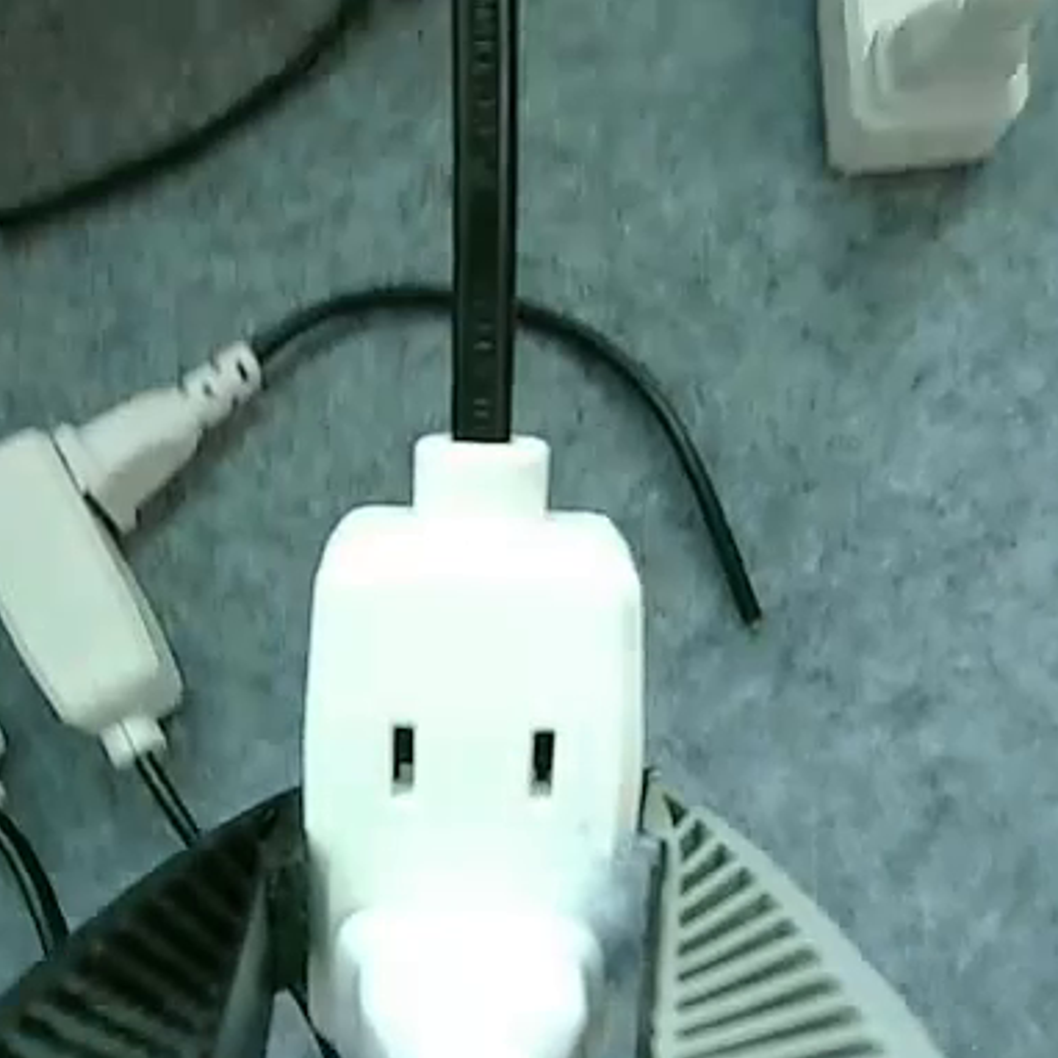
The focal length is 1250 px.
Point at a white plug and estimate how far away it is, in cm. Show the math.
Location: (926, 62)
Opposite edges: (823, 80), (1028, 80)
Size in the image = 1028 - 823 = 205 px
True size ≈ 3.4 cm
Distance = focal length * true size / size in the image = 1250 * 3.4 / 205 = 20.7 cm
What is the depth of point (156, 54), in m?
0.25
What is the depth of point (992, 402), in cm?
22.6
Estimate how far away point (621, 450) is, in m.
0.23
